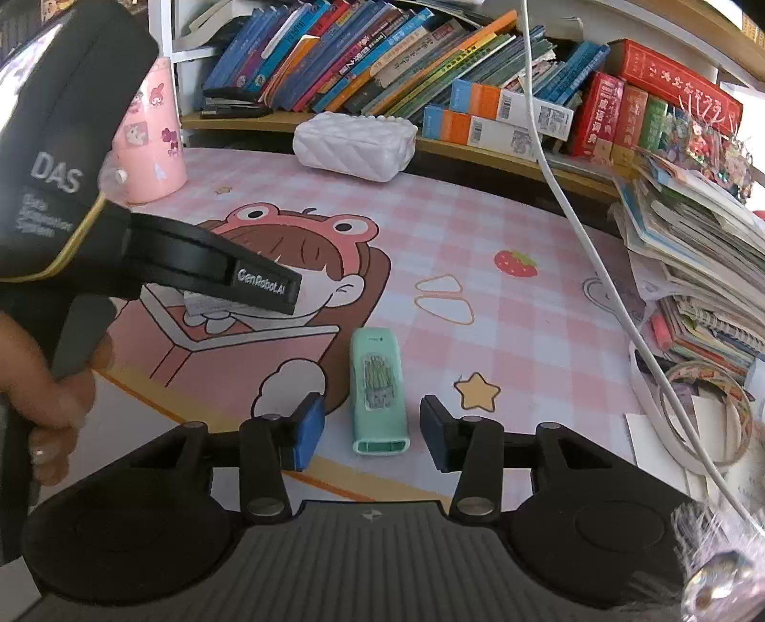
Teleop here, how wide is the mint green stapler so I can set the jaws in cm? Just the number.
2
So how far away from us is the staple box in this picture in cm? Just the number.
21
